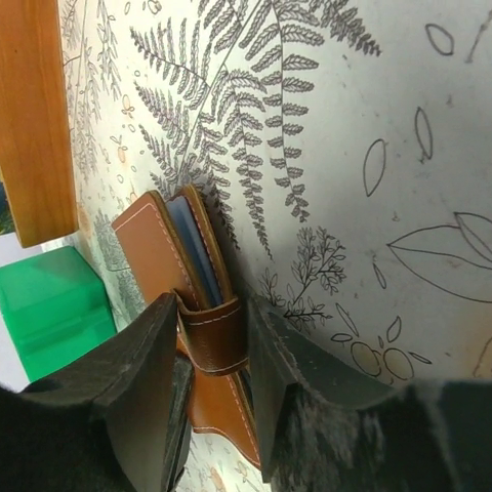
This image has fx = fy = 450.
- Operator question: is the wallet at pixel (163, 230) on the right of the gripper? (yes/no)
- No
